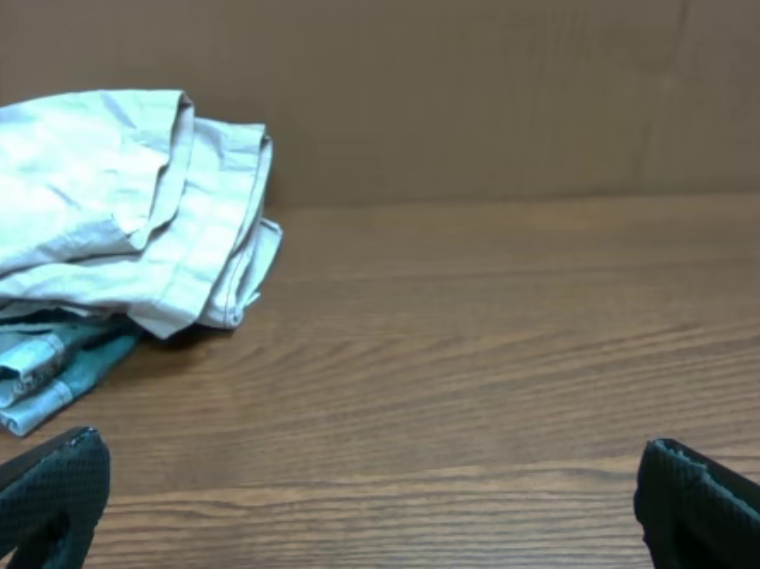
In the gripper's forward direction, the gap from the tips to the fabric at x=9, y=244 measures 9.1in.
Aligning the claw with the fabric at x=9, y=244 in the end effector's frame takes 8.7in left and 2.5in down.
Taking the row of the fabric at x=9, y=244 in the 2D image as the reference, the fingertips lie below it.
